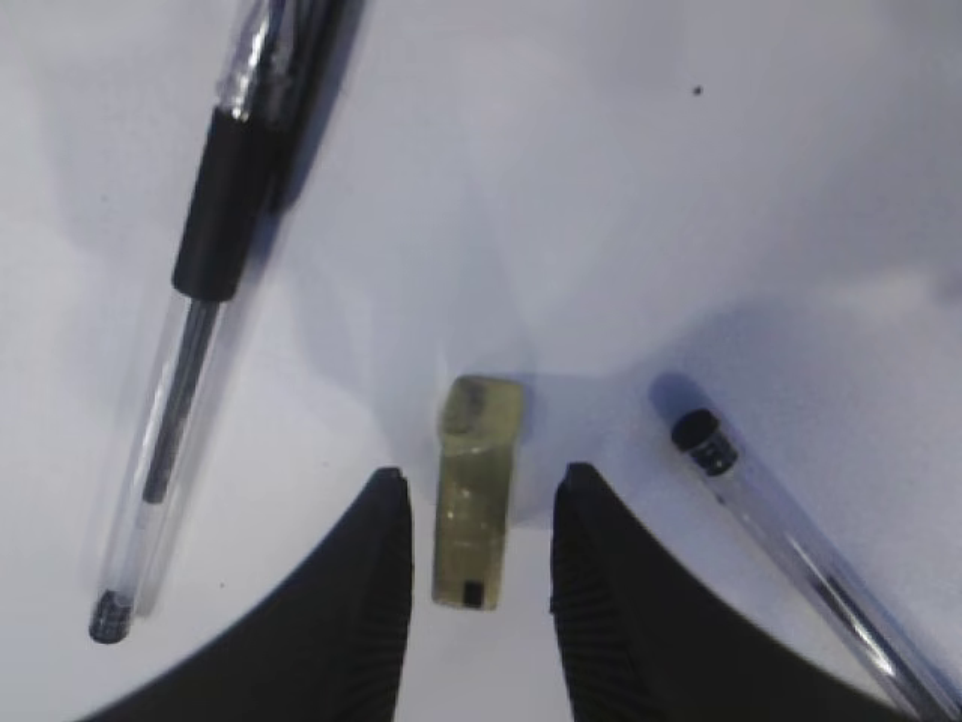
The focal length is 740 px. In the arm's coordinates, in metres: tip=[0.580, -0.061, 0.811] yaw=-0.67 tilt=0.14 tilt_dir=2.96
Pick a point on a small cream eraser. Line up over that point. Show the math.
Small cream eraser: pixel (478, 497)
Where the gripper would land: (476, 487)
Gap right in the image ≈ 0.000 m
Gap up in the image ≈ 0.003 m
Image right, in the arm's axes = (cos(yaw), sin(yaw)) = (cos(-0.67), sin(-0.67)) = (0.784, -0.621)
Image up, in the arm's axes = (-sin(yaw), cos(yaw)) = (0.621, 0.784)
Move = gap right · image right + gap up · image up = 0.000 · (0.784, -0.621) + 0.003 · (0.621, 0.784) = (0.002, 0.002) m
New position = tip + move = (0.580, -0.061) + (0.002, 0.002) = (0.582, -0.059) m
Distance to move = √(0.002² + 0.002²) = 0.003 m
Already lined up (within 0.02 m)? 0.003 < 0.02, so yes
